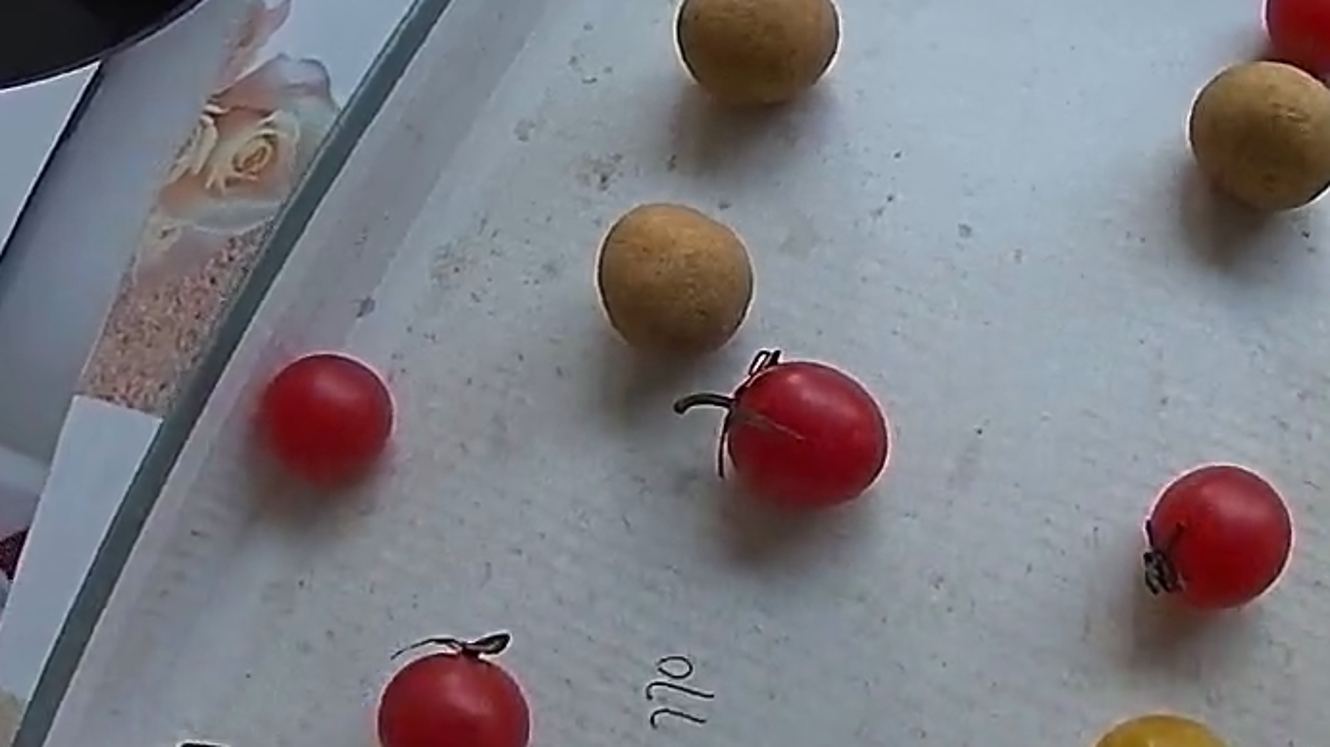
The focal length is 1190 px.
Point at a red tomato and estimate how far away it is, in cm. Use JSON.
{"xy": [1221, 528], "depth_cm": 16.2}
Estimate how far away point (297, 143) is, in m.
0.23
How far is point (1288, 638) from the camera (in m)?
0.17
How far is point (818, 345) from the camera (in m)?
0.20
